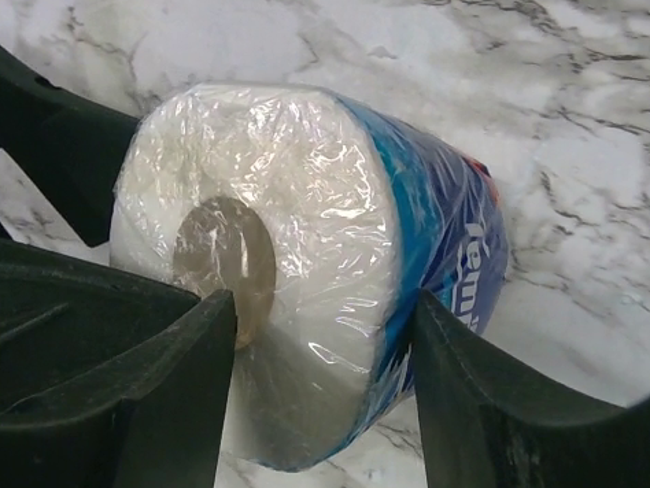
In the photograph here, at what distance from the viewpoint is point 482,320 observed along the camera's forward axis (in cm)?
19.3

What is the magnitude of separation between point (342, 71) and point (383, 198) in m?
0.150

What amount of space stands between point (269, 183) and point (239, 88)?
2.9 cm

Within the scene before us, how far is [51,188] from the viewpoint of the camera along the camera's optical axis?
0.679ft

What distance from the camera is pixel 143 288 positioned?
140 millimetres

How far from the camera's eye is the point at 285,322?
13.4 centimetres

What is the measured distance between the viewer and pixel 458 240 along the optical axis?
0.156m

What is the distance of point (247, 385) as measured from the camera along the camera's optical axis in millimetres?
104

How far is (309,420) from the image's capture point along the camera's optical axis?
133 mm

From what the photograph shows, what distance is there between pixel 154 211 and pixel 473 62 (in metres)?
0.154

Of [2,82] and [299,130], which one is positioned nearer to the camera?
[299,130]

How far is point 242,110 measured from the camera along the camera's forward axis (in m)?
0.143

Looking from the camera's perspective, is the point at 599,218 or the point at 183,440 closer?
the point at 183,440

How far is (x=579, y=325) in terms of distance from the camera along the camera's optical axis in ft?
0.727

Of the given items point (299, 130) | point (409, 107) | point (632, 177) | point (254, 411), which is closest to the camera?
point (254, 411)

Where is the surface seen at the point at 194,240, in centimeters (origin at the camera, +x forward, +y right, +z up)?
(15.0, -3.6, 0.1)

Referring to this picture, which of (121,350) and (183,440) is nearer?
(183,440)

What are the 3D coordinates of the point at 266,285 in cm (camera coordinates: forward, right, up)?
(13.7, -1.5, -1.0)

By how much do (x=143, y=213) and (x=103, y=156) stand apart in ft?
0.180

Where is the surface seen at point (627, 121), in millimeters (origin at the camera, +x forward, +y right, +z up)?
(212, 123, 50)

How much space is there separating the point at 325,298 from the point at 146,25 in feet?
0.761

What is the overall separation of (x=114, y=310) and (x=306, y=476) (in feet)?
0.556

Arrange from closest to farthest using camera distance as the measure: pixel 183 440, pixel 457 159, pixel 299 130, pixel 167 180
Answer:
pixel 183 440, pixel 299 130, pixel 167 180, pixel 457 159
